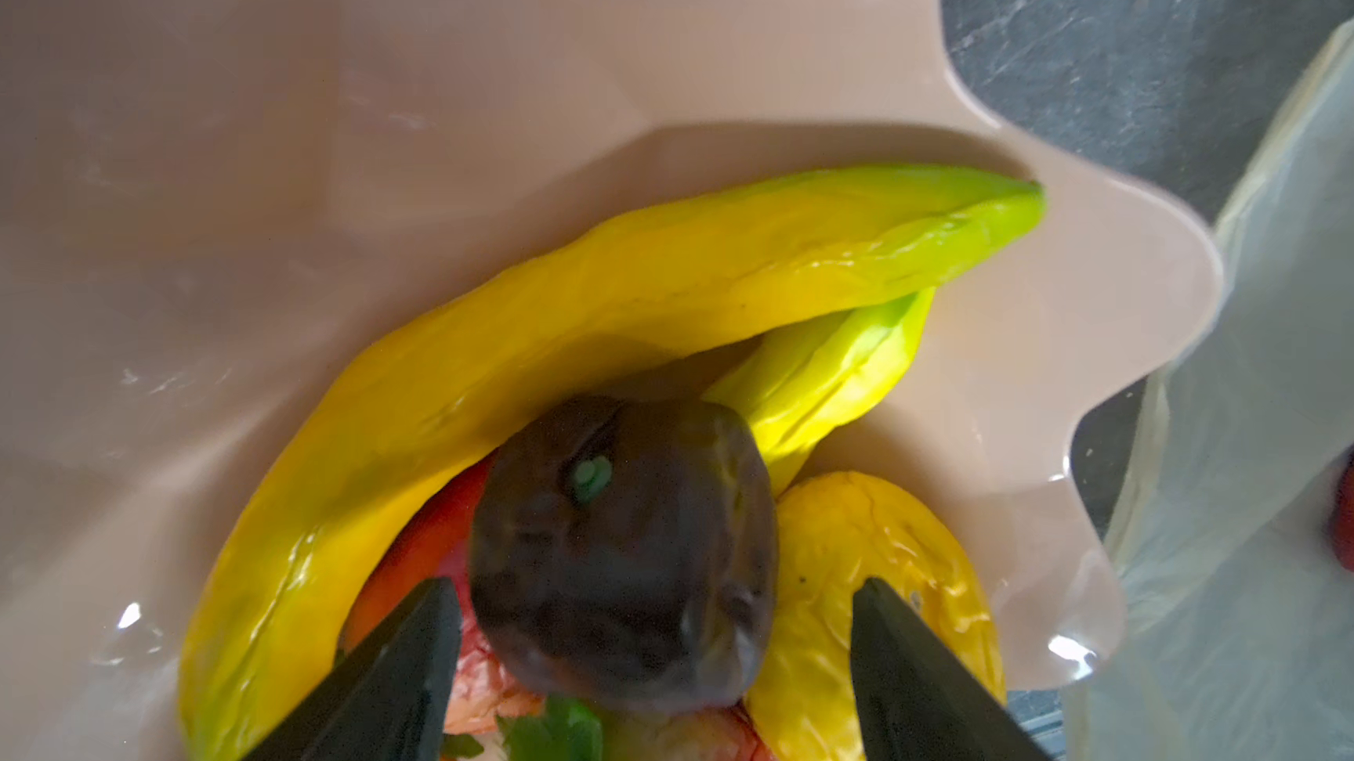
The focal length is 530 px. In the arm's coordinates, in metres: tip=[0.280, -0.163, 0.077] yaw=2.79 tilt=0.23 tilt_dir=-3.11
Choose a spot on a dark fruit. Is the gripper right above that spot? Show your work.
Dark fruit: pixel (620, 550)
Spot straight below the gripper: (644, 615)
Error right in the picture: about -0.004 m
Error up in the picture: about 0.018 m
Picture right, in the arm's axes = (cos(yaw), sin(yaw)) = (cos(2.79), sin(2.79)) = (-0.939, 0.344)
Picture up, in the arm's axes = (-sin(yaw), cos(yaw)) = (-0.344, -0.939)
Move = error right * picture right + error up * picture up = -0.004 * (-0.939, 0.344) + 0.018 * (-0.344, -0.939) = (-0.002, -0.018) m
Target = tip + move = (0.280, -0.163) + (-0.002, -0.018) = (0.278, -0.181) m
Length of the move = sqrt((-0.002)^2 + (-0.018)^2) = 0.018 m
Lined up (within 0.02 m)? 0.018 < 0.02, so yes
